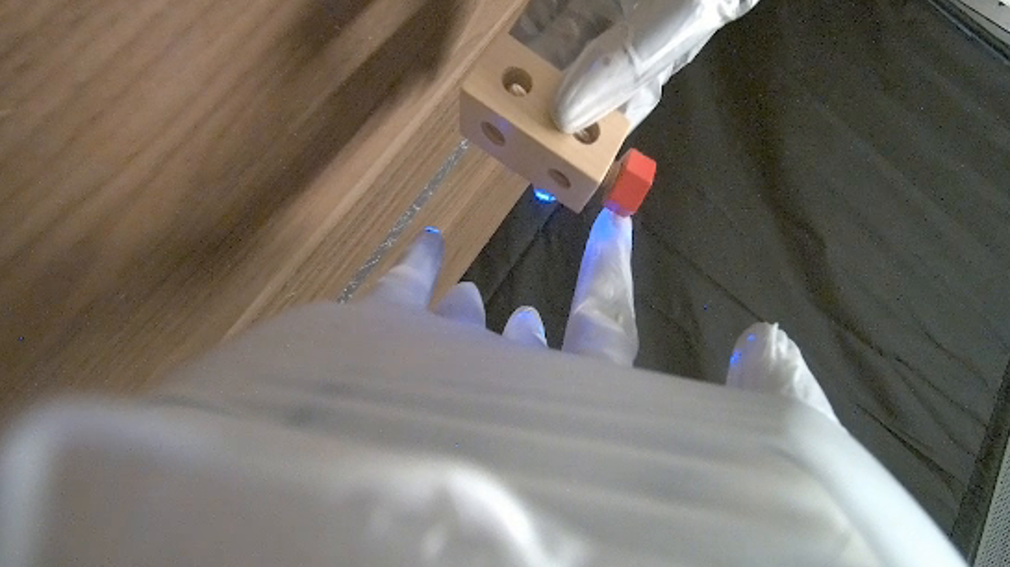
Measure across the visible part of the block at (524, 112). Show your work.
True size ≈ 6.2 cm
Edge pixels: (470, 74), (607, 170)
Size in pixels = √((607 - 470)² + (170 - 74)²) = 167 px
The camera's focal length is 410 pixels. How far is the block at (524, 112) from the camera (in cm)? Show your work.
Distance from the camera = focal length × true size / size in pixels = 410 × 6.2 / 167 = 15.2 cm
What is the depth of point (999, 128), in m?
0.816
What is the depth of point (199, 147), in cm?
16.3
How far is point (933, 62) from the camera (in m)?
0.829
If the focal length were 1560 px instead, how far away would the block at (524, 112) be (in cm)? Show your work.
Distance from the camera = focal length × true size / size in pixels = 1560 × 6.2 / 167 = 57.9 cm
